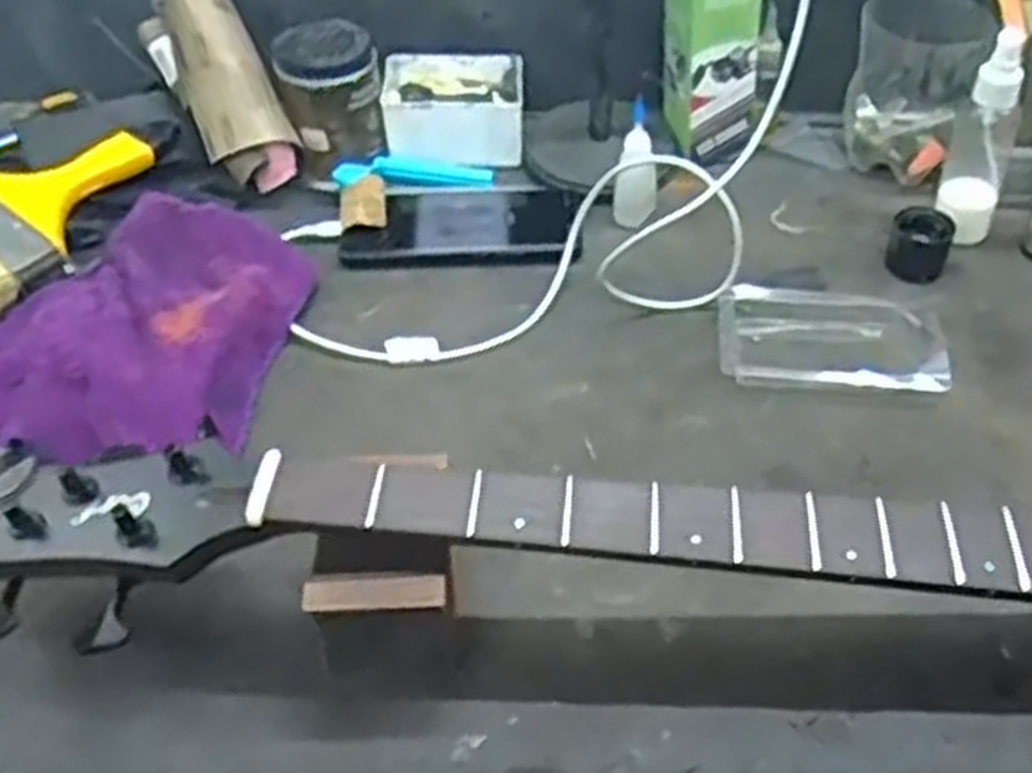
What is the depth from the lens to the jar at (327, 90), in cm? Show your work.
Opposite edges: (311, 21), (356, 160)
Physical size across the line of sight ≈ 10.5 cm
Apparent size = √((356 - 311)² + (160 - 21)²) = 146 px
Focal length ≈ 1090 px
Distance = focal length × physical size / apparent size = 1090 × 10.5 / 146 = 78.4 cm
